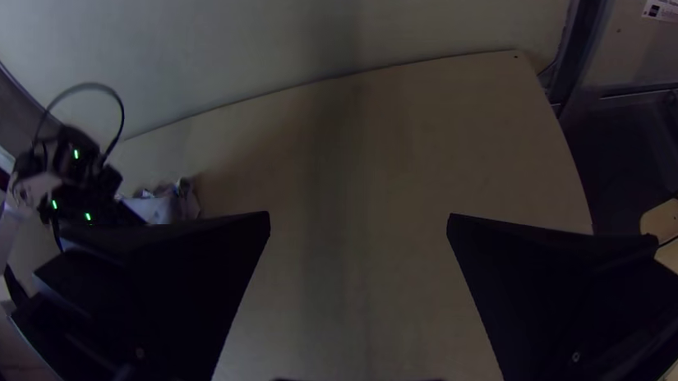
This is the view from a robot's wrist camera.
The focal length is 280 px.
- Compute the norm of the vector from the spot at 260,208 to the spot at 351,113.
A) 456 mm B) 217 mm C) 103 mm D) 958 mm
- B) 217 mm
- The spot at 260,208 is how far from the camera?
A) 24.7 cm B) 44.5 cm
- B) 44.5 cm
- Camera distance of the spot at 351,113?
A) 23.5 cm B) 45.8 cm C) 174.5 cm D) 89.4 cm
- B) 45.8 cm
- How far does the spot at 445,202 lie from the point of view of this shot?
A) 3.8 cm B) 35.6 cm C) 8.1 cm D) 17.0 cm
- B) 35.6 cm
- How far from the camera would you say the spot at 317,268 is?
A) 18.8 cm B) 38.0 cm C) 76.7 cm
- B) 38.0 cm
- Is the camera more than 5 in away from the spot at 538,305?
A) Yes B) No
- B) No
